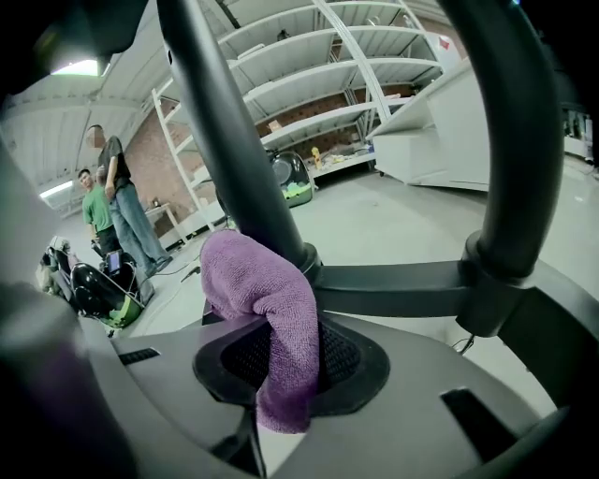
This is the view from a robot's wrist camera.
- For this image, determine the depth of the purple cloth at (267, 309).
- Around 3.3 inches.
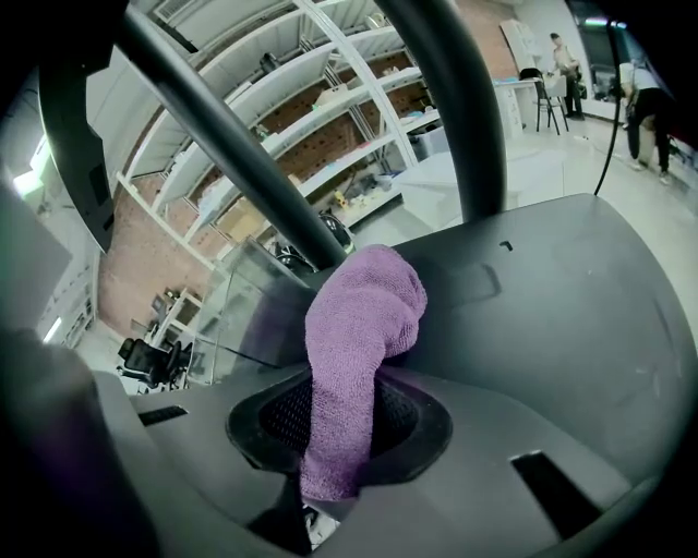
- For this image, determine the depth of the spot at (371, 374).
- Around 3.0 inches.
